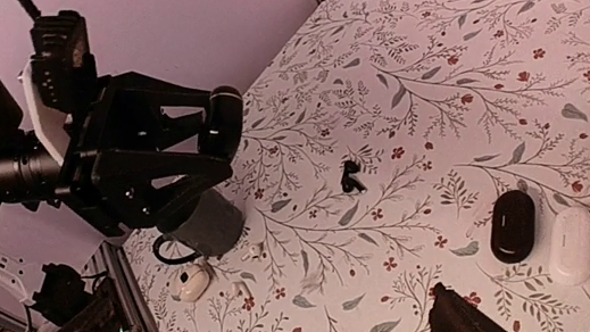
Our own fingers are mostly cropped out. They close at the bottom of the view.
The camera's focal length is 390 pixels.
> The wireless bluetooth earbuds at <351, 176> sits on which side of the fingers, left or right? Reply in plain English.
Measured against the claw, the wireless bluetooth earbuds at <351, 176> lies right.
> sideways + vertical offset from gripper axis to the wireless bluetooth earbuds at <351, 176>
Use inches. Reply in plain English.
In the end effector's frame, pointing the fingers straight at the wireless bluetooth earbuds at <351, 176> calls for a shift of 3.9 inches right and 6.5 inches down.
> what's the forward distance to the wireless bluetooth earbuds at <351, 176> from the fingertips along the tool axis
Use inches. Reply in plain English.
Moving straight along its axis, the tool tip reaches the level of the wireless bluetooth earbuds at <351, 176> after 12.6 inches.
